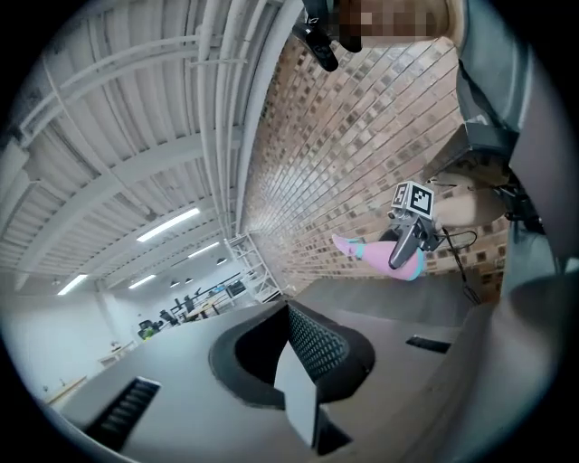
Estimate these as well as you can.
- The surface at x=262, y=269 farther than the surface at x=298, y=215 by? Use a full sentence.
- From the viewpoint, the surface at x=262, y=269 is farther than the surface at x=298, y=215 by approximately 263 cm.
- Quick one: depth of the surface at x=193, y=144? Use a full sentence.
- The surface at x=193, y=144 appears at a camera distance of 131 cm.
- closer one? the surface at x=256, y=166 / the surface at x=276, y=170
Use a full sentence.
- Of the surface at x=256, y=166 and the surface at x=276, y=170, the one in front from the camera's view is the surface at x=276, y=170.
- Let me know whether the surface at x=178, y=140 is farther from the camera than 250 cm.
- no
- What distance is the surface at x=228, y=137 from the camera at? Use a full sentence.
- The distance between the lens and the surface at x=228, y=137 is 128 cm.
